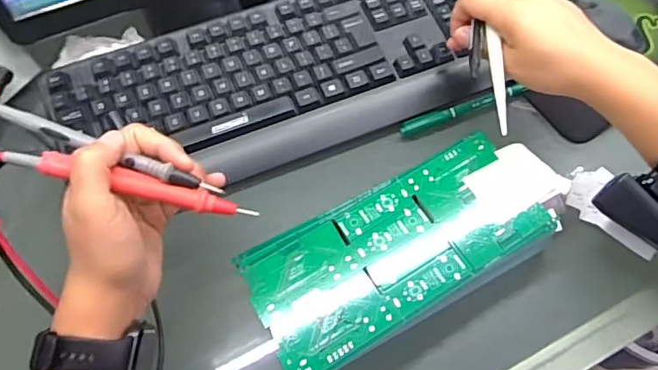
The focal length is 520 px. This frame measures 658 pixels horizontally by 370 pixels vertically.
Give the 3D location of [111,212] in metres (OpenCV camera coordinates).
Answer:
(-0.125, 0.017, 0.325)

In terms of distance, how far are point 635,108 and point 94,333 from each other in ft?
1.229

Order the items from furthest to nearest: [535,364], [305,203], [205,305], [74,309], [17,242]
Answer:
[17,242] → [305,203] → [205,305] → [535,364] → [74,309]

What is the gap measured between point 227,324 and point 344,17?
0.985 feet

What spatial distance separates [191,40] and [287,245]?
0.234 metres

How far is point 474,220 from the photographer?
38.2 cm

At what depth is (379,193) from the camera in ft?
1.333

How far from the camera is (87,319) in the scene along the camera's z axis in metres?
0.324

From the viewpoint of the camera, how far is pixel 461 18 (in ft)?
1.362

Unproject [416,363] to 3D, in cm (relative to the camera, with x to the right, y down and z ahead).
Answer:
(6.6, 13.4, 37.6)

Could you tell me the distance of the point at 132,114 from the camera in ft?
1.585

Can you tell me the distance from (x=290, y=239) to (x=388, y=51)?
0.213m

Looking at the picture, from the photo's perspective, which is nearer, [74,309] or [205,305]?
[74,309]

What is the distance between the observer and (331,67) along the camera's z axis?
19.26 inches

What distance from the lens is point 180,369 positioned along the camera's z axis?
15.79 inches

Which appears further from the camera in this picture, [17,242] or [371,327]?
[17,242]

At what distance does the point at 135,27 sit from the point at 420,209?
366 mm

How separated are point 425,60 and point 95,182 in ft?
0.993

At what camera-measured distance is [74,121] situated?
0.480 meters

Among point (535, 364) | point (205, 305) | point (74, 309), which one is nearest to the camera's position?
point (74, 309)

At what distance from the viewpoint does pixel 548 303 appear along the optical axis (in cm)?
39.0

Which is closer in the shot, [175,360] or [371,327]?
[371,327]

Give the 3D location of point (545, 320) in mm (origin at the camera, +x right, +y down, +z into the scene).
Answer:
(170, 106, 385)
